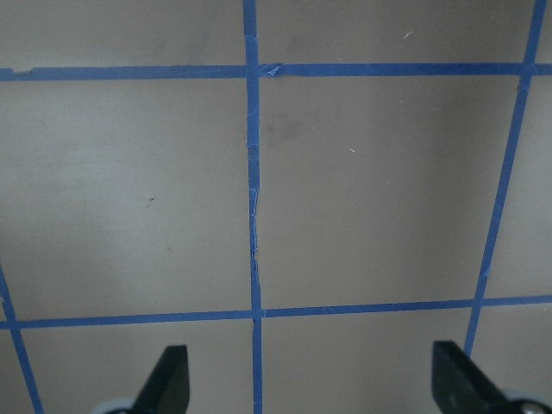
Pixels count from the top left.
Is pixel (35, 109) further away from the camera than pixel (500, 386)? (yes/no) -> No.
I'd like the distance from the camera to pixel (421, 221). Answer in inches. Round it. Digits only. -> 15
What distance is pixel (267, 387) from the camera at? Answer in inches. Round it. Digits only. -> 18
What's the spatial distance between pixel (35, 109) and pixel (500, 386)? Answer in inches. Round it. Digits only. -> 22
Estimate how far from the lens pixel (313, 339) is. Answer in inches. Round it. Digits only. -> 17
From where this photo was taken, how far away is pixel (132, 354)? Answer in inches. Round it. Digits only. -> 17
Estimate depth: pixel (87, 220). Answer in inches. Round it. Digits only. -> 14
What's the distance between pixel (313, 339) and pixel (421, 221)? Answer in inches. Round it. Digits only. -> 7
